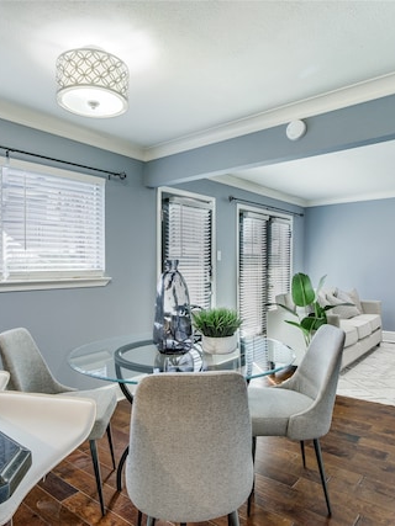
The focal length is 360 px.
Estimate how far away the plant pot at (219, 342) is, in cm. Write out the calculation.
Edges: (201, 345), (237, 343)
Physical size ≈ 20.3 cm
Size in pixels = √((237 − 201)² + (345 − 343)²) = 36 px
Depth = focal length × physical size ÷ size in pixels = 360 × 20.3 ÷ 36 = 203.0 cm
